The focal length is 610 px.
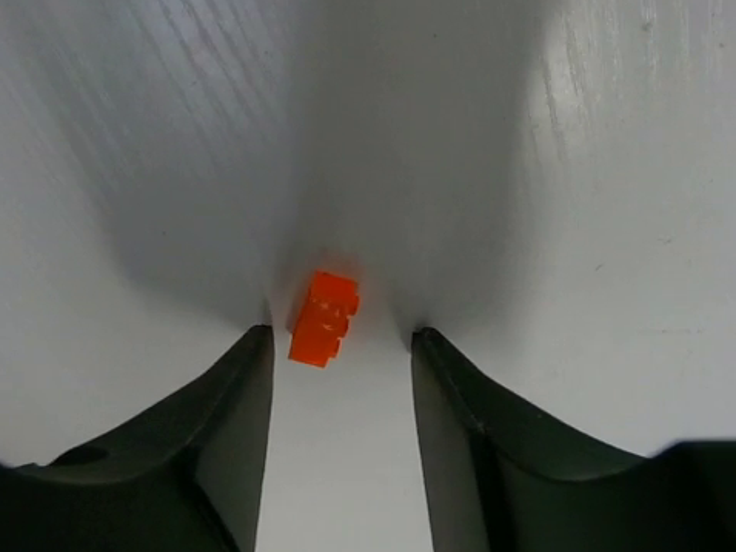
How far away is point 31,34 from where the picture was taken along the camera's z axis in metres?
0.103

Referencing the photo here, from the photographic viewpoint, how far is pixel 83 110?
4.45 inches

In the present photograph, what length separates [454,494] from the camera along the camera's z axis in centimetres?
9.2

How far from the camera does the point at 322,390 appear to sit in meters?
0.167

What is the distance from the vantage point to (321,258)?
0.135 metres

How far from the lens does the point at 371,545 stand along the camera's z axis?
229 millimetres

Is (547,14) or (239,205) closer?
(547,14)

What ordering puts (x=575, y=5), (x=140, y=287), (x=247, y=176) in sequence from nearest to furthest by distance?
(x=575, y=5) < (x=247, y=176) < (x=140, y=287)

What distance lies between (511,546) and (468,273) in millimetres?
78

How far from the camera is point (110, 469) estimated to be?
0.064m

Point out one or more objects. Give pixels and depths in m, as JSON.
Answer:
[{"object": "orange brick", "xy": [324, 318], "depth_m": 0.143}, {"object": "table", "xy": [650, 102], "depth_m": 0.105}]

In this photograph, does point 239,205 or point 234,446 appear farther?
point 239,205

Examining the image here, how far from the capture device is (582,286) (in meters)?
0.135

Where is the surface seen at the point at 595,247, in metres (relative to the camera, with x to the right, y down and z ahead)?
(0.047, -0.006, 0.128)

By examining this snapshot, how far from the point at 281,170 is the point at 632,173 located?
0.222ft

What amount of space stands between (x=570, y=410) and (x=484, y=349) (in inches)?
1.36

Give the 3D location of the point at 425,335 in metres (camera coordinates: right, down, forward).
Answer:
(0.012, 0.013, 0.132)

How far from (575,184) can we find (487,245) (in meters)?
0.022
